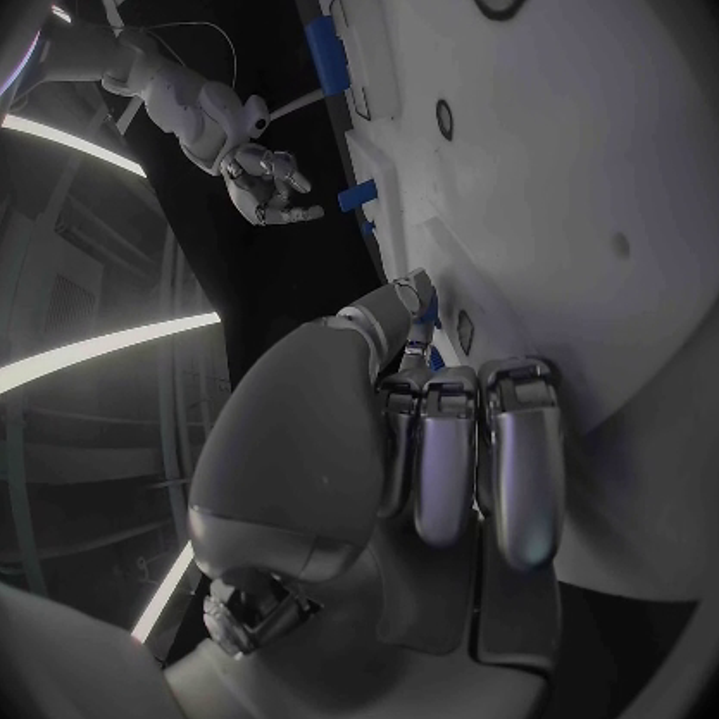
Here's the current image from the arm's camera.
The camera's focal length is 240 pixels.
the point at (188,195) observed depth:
89.8 centimetres
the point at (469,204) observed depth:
7.7 centimetres
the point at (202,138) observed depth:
25.5 centimetres
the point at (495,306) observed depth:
8.3 centimetres
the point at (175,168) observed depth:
82.3 centimetres
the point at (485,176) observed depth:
6.1 centimetres
